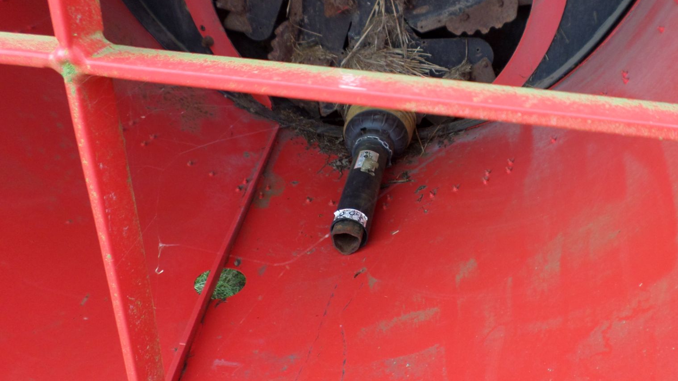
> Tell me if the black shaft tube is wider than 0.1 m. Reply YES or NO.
NO
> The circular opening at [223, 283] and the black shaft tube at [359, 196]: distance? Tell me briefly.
roughly 0.31 m
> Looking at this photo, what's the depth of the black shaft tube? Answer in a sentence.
The camera is 1.39 m from the black shaft tube.
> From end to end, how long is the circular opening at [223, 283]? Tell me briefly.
0.10 m, roughly.
